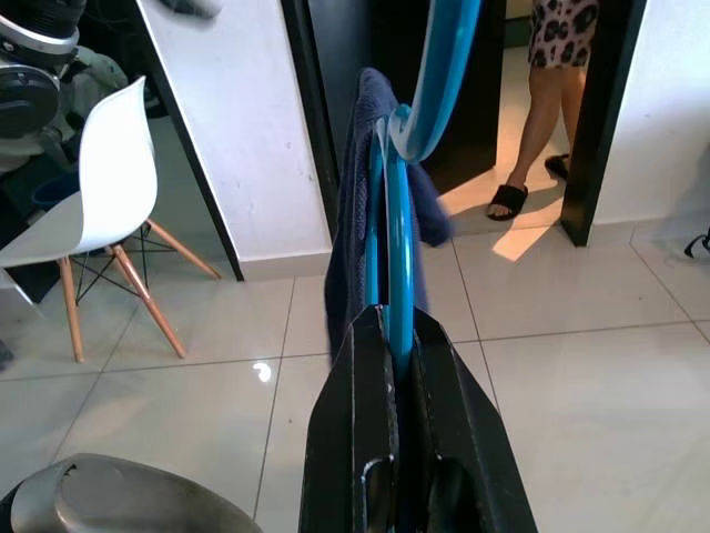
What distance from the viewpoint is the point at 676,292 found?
1.195 metres

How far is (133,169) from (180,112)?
0.204 meters

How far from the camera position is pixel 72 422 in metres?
1.141

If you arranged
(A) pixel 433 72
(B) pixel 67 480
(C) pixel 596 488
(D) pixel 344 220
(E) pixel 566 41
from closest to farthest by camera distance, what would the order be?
(A) pixel 433 72 < (D) pixel 344 220 < (B) pixel 67 480 < (C) pixel 596 488 < (E) pixel 566 41

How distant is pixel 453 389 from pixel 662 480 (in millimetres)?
1063

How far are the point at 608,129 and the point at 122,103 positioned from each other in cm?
117.2

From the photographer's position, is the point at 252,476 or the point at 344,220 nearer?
the point at 344,220

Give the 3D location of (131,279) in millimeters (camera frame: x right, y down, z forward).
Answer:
(-556, 45, 1111)

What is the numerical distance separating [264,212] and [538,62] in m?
0.906

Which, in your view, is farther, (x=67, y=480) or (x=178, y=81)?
(x=178, y=81)

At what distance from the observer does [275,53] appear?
105.7 cm

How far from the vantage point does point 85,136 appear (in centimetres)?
89.6

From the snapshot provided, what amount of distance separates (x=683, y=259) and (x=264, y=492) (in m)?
1.283

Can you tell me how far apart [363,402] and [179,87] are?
1.214m

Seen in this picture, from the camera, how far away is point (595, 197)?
1268 mm

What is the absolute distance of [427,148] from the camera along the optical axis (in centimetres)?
7.1

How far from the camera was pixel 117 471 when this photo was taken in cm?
34.4

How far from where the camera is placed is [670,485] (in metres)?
0.859

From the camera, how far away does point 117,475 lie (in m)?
0.340

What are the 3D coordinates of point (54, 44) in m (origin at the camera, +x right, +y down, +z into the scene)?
(-0.192, -0.138, 0.286)

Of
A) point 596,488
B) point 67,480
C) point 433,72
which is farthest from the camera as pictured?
point 596,488

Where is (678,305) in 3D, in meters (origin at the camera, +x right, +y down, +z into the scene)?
(0.843, 0.117, 1.163)

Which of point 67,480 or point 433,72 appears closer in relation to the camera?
point 433,72
